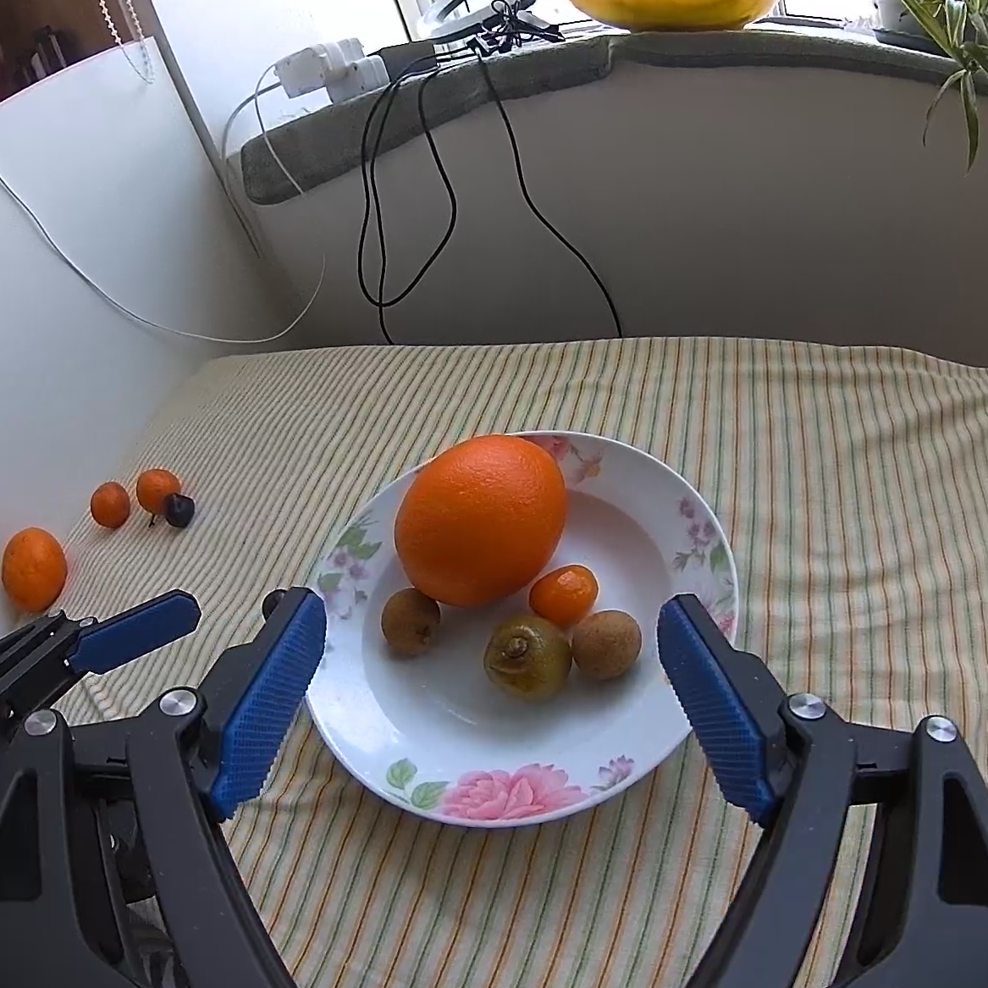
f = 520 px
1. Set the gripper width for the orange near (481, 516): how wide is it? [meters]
It's about 0.072m across.
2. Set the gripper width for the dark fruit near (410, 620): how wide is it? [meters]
It's about 0.024m across.
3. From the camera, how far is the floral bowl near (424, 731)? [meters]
It's about 0.183m away.
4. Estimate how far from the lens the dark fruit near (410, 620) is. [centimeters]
Close to 20.6cm.
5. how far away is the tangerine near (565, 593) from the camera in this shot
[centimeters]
Looks like 19.5cm.
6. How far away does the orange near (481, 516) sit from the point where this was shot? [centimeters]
Around 18.9cm.
